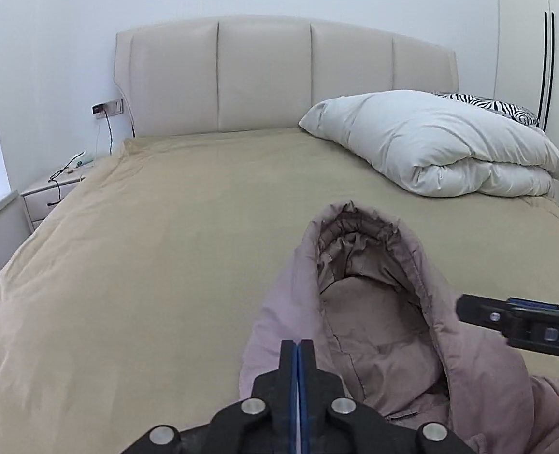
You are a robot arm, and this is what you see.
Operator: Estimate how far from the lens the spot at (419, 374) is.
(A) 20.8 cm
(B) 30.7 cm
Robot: A
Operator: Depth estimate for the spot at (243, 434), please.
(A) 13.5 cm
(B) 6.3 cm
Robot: B
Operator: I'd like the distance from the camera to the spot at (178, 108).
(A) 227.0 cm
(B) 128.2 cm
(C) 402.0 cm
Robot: B
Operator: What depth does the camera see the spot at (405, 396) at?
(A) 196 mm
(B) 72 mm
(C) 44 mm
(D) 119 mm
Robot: A
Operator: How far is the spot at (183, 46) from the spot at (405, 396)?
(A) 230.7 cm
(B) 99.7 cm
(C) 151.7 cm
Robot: C
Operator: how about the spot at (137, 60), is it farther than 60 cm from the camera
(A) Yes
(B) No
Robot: A
